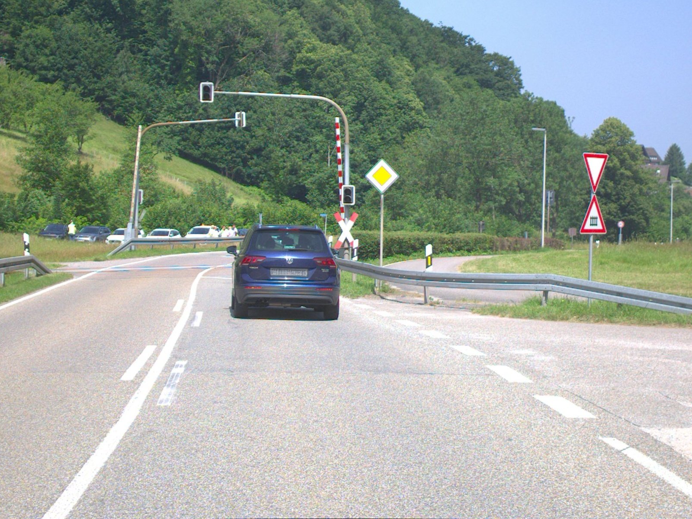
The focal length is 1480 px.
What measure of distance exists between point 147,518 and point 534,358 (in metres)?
11.2

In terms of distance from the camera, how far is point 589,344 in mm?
20998

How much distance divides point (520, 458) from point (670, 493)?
1.56 metres

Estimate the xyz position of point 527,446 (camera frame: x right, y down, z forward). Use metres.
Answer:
(1.32, 1.35, 10.80)

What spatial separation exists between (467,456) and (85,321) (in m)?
13.9

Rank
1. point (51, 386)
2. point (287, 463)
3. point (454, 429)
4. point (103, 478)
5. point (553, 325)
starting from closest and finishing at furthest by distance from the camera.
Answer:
point (103, 478) < point (287, 463) < point (454, 429) < point (51, 386) < point (553, 325)

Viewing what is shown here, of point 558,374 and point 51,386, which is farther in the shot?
point 558,374

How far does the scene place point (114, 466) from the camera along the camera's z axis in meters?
9.58

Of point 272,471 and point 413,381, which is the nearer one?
point 272,471

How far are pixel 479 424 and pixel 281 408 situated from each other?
184cm

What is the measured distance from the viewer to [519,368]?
17.0 metres

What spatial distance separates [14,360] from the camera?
17.1 metres

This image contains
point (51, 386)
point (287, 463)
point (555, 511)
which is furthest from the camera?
point (51, 386)

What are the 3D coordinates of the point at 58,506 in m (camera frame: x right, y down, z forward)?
(-1.60, 1.36, 8.23)

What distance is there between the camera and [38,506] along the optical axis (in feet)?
27.4

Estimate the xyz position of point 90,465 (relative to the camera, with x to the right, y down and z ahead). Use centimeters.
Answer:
(-168, 134, 969)

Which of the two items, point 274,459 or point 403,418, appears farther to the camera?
point 403,418

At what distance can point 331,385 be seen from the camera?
48.7 feet

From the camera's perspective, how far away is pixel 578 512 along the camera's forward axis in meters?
8.28

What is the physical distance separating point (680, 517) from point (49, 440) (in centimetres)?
479

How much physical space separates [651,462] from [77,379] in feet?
22.3

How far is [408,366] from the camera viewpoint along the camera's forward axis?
16988 mm

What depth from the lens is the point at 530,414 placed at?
12.7 m
